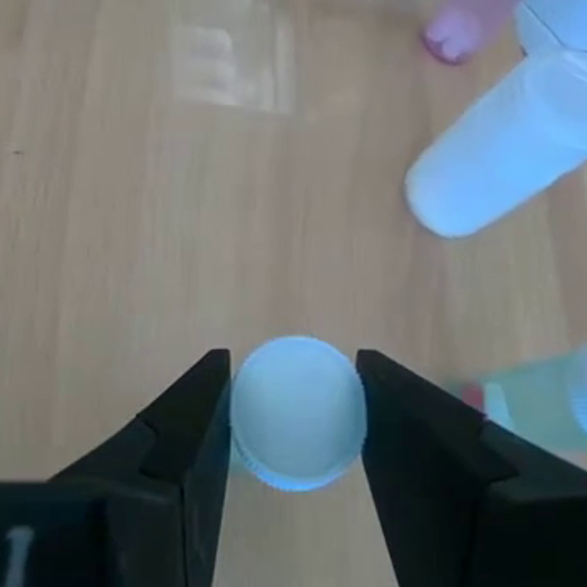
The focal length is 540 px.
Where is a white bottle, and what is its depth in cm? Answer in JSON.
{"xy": [546, 120], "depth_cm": 13.4}
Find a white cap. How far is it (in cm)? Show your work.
Pixel: (299, 402)
Edge pixels: (297, 336), (297, 491)
Span in pixels = 491 − 336 = 155 px
Physical span ≈ 2.8 cm
Distance = focal length × physical span ÷ span in pixels = 540 × 2.8 ÷ 155 = 9.8 cm
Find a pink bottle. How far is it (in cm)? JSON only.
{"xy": [463, 41], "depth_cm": 20.0}
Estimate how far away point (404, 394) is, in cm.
8.5
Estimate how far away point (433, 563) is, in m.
0.071
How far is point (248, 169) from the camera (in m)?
0.180
